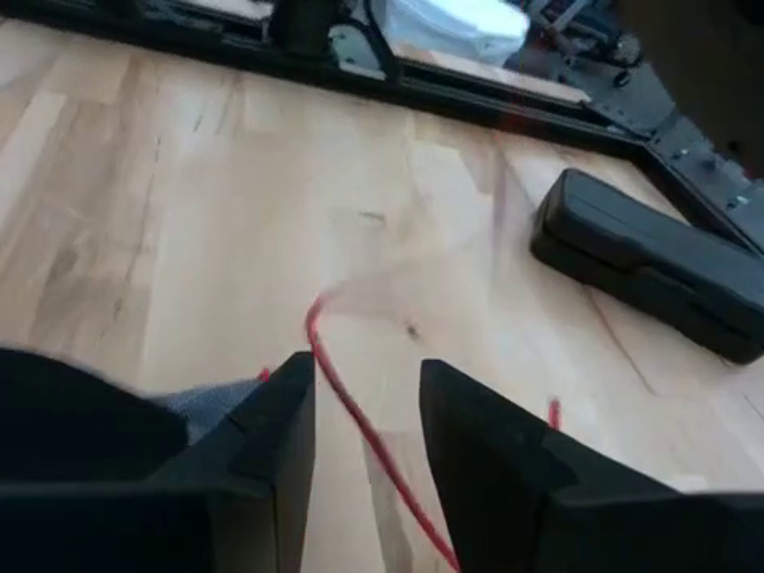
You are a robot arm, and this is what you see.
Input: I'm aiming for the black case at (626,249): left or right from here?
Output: Right.
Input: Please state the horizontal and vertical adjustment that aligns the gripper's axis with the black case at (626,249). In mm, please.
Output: 177 millimetres to the right, 33 millimetres down.
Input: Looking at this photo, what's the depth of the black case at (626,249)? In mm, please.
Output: 317 millimetres.
